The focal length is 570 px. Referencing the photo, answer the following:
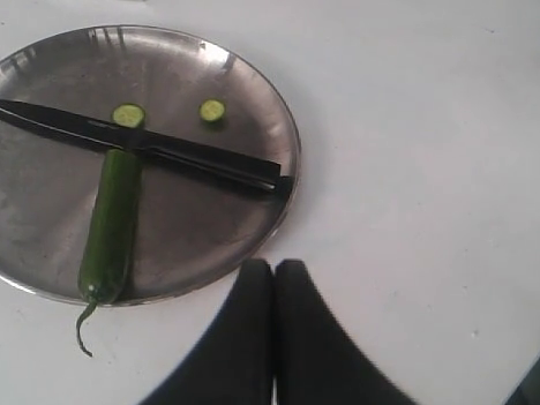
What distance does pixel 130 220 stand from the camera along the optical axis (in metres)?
0.390

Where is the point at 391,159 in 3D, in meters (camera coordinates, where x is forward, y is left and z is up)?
(0.472, -0.101, 0.036)

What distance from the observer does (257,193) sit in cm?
42.7

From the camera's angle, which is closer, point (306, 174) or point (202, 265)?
point (202, 265)

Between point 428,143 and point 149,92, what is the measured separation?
0.241 meters

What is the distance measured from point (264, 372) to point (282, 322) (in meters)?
0.012

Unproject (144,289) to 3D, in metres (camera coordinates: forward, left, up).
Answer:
(0.375, 0.081, -0.055)

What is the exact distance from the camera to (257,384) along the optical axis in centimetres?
7.6

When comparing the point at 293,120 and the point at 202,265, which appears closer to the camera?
the point at 202,265

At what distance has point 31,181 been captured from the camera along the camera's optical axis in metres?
0.405

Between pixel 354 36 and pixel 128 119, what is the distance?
0.249 m

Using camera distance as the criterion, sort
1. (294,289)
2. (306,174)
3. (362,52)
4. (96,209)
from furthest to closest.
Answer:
(362,52)
(306,174)
(96,209)
(294,289)

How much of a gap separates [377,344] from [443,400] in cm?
5.0

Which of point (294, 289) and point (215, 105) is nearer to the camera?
point (294, 289)

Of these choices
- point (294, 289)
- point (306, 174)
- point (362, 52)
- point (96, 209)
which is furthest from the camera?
point (362, 52)

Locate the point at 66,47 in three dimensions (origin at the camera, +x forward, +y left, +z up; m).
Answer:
(0.472, 0.172, 0.131)

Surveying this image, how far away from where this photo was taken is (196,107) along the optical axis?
0.464 metres

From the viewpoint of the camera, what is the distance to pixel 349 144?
474mm

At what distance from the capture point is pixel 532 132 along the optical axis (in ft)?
1.687

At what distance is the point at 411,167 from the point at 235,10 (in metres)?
0.236

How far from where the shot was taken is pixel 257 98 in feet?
1.561

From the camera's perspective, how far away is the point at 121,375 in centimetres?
34.8

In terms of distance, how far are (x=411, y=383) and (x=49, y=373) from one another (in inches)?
8.61
